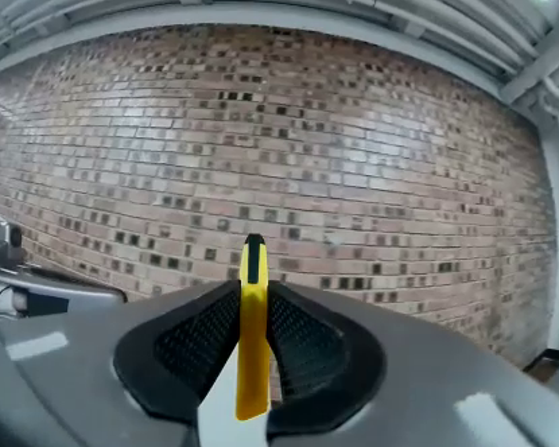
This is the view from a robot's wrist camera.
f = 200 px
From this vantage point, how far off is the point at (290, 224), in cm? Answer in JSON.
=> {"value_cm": 80.6}
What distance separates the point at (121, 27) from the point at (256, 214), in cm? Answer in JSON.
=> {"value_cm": 166.8}
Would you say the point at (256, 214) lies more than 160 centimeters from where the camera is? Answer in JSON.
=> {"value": false}
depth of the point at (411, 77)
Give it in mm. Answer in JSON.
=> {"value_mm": 958}
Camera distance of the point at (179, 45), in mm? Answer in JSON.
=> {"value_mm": 808}
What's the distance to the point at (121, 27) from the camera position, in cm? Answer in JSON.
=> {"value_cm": 76.1}
